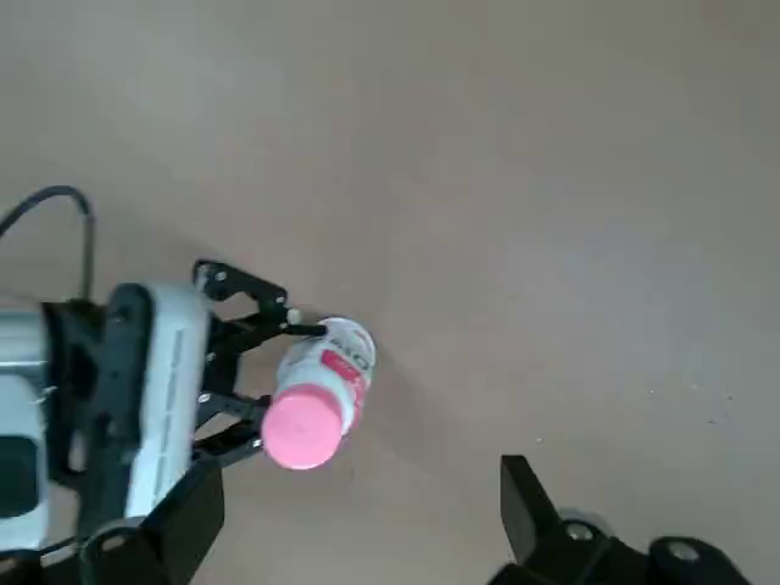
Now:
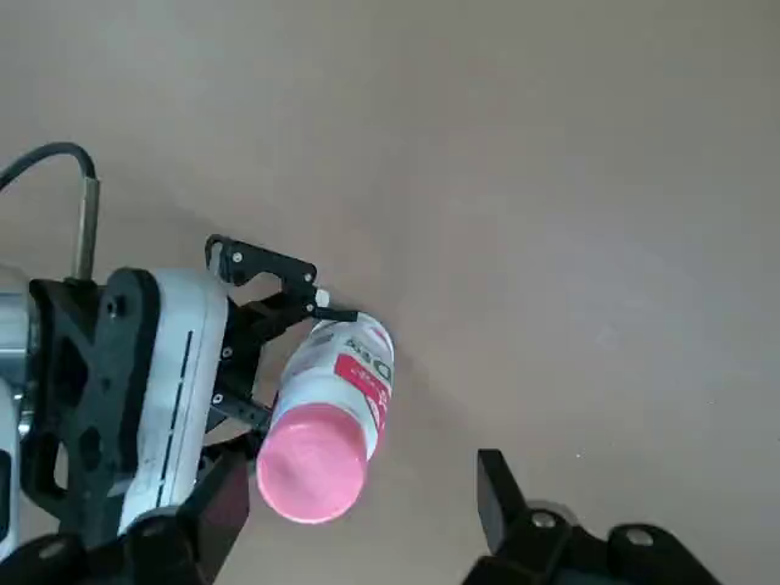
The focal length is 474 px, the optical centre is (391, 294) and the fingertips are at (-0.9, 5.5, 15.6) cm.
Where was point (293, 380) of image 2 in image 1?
[288, 368]
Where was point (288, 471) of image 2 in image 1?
[285, 429]
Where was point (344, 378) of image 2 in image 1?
[328, 366]
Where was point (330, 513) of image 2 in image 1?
[318, 460]
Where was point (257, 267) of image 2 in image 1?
[236, 287]
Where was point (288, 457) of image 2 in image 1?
[285, 419]
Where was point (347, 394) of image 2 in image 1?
[331, 378]
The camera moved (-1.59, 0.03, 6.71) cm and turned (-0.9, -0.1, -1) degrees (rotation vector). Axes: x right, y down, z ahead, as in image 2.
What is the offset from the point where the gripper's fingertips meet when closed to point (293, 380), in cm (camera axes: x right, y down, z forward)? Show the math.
In image 1: (288, 368)
Lens distortion: small
With the camera's turn undone = (288, 368) rotated by (0.9, 0.1, 1) degrees = (288, 359)
Shift in y = 359 - 380 = -21 px
Pixels from centre = 359 - 294 = 65 px
Depth = (focal length · move down - pixels from centre · move ahead) / shift = (474 · 0.03 - 65 · 6.71) / (-21) = (14.22 - 436.15) / (-21) = -421.93 / (-21) = 20.1 cm
Right of the camera = (x - centre x) · depth / focal length = (293 - 391) · 20.1 / 474 = -4.2 cm
Down from the camera = (y - centre y) · depth / focal length = (380 - 294) · 20.1 / 474 = 3.6 cm
Offset = (right, down, depth) - fingertips = (-4.2, 3.6, 20.1) - (-0.9, 5.5, 15.6) = (-3.3, -1.9, 4.5) cm
Would the fingertips close on that exact spot? no
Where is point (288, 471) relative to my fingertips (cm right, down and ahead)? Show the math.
In image 1: (285, 429)
Lens distortion: small
With the camera's turn undone = (285, 429) rotated by (0.9, 0.1, 1) degrees = (284, 419)
Shift in y = 419 - 471 = -52 px
Pixels from centre = 419 - 294 = 125 px
Depth = (focal length · move down - pixels from centre · move ahead) / shift = (474 · 0.03 - 125 · 6.71) / (-52) = (14.22 - 838.75) / (-52) = -824.53 / (-52) = 15.9 cm
Right of the camera = (x - centre x) · depth / focal length = (288 - 391) · 15.9 / 474 = -3.5 cm
Down from the camera = (y - centre y) · depth / focal length = (471 - 294) · 15.9 / 474 = 5.9 cm
Offset = (right, down, depth) - fingertips = (-3.5, 5.9, 15.9) - (-0.9, 5.5, 15.6) = (-2.6, 0.4, 0.3) cm
Would the fingertips close on that exact spot? maybe
